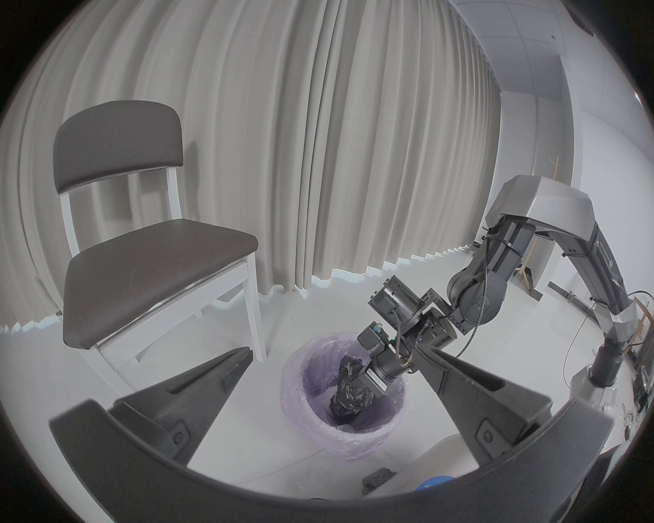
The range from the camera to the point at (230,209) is 62.7 cm.
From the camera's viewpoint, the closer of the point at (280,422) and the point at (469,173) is the point at (280,422).
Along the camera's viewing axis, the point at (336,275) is 114.1 cm out.
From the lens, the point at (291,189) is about 66.8 cm away.
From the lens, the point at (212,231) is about 36.1 cm away.
